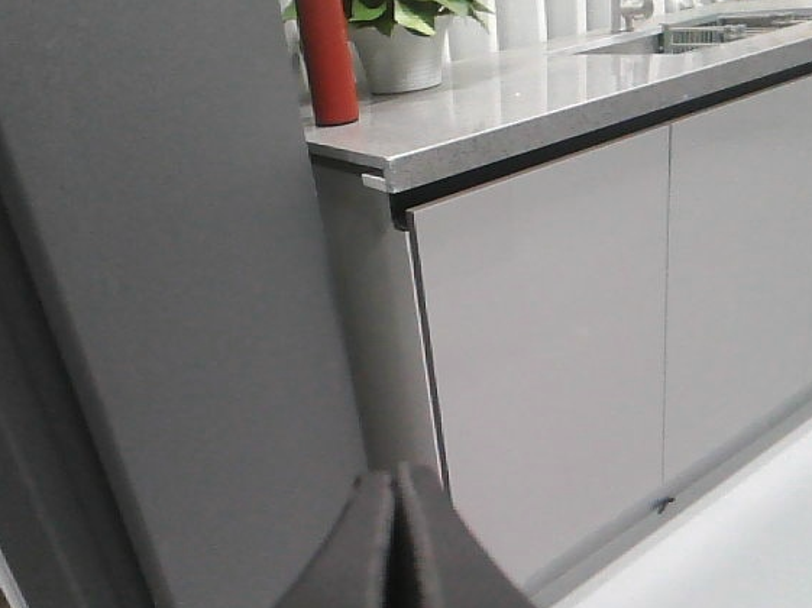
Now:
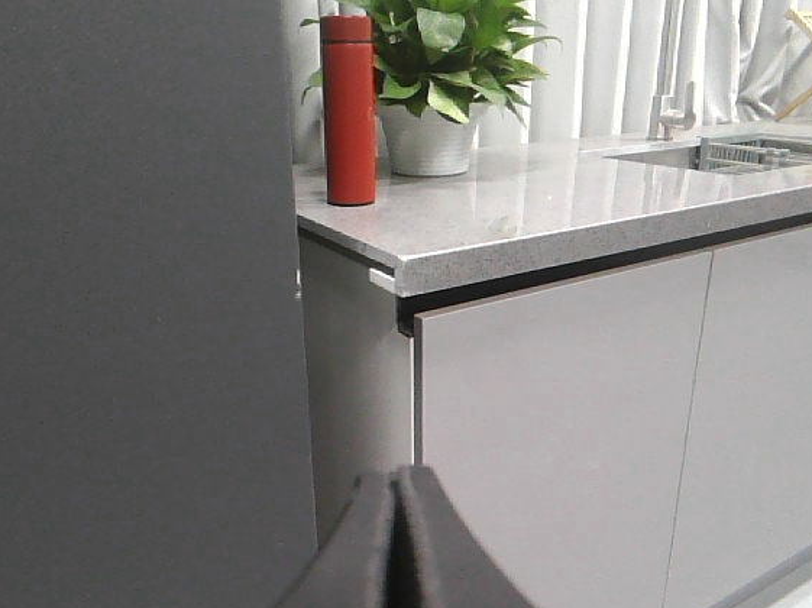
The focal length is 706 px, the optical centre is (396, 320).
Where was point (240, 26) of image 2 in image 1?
out of view
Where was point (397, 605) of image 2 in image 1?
on the gripper
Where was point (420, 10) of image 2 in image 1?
out of view
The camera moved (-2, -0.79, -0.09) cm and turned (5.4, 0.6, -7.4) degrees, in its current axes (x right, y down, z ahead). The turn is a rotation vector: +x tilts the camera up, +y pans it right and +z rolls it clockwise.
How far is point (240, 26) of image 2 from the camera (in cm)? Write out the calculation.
Match in image 1: out of view, so can't triangulate
Depth by eye ≈ 49.4 cm
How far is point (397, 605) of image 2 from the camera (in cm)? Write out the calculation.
Match in image 1: it moves with the camera, so can't triangulate
Depth by eye ≈ 9.5 cm
